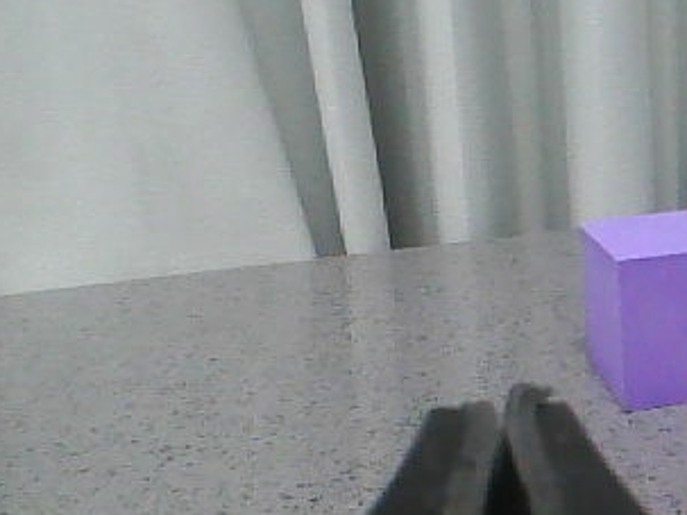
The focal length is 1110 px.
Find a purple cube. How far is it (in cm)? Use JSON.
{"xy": [679, 282], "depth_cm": 41.0}
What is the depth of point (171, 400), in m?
0.470
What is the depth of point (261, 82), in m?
0.649
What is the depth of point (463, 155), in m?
0.669
